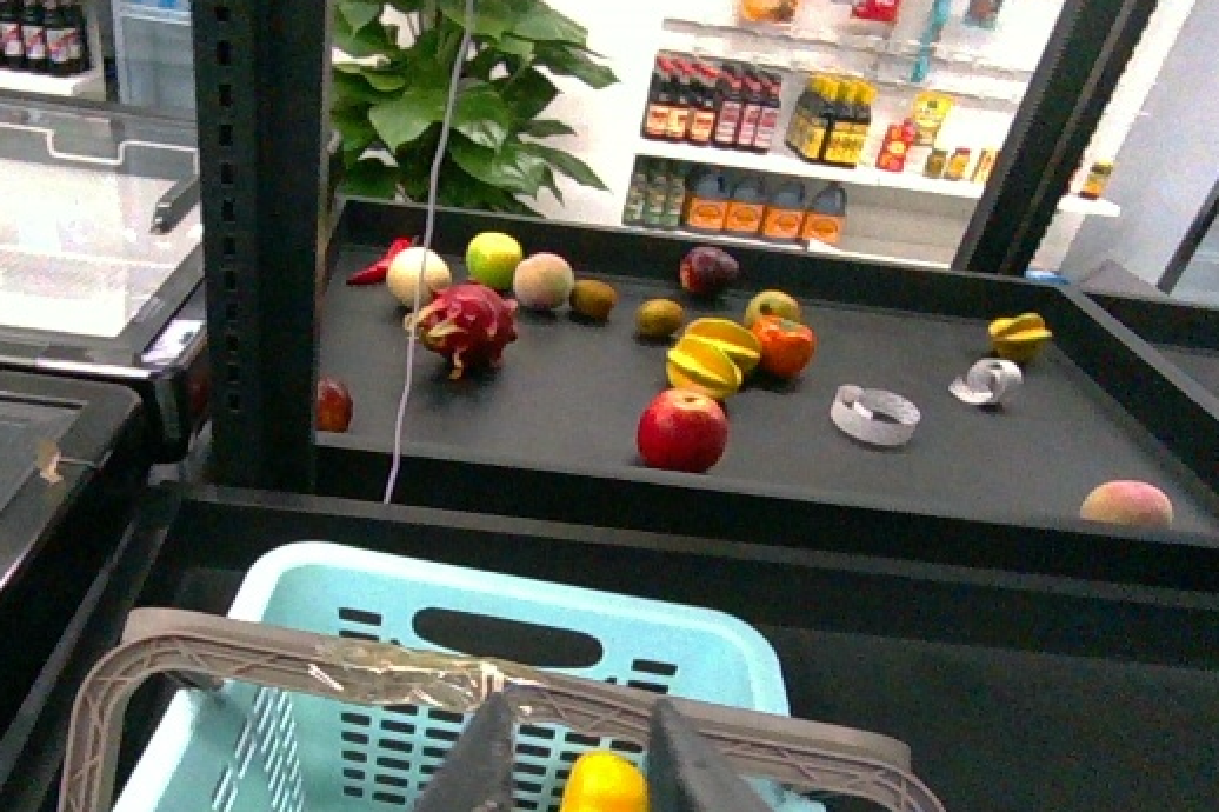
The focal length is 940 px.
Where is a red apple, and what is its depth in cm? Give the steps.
Position in the image: (681, 429)
Endpoints: (638, 430), (728, 430)
Size in pixels = 728 - 638 = 90 px
True size ≈ 9.5 cm
Distance = focal length × true size / size in pixels = 940 × 9.5 / 90 = 99.2 cm
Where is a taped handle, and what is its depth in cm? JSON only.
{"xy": [796, 751], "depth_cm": 29.1}
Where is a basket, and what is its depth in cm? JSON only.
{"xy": [269, 794], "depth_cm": 50.9}
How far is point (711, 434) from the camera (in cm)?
100.3
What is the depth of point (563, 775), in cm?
57.7
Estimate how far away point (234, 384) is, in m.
0.73
